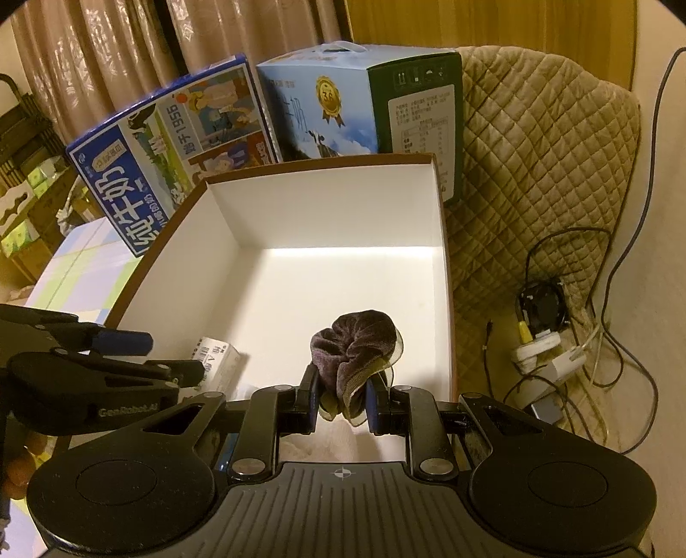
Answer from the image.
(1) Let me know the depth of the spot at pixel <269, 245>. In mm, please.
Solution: Around 390 mm.
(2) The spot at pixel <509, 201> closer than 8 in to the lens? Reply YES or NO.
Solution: NO.
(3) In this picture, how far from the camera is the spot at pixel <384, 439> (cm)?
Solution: Close to 23.2 cm.
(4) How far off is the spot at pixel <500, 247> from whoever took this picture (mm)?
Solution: Approximately 534 mm.
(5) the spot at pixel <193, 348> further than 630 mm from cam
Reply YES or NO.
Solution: NO.
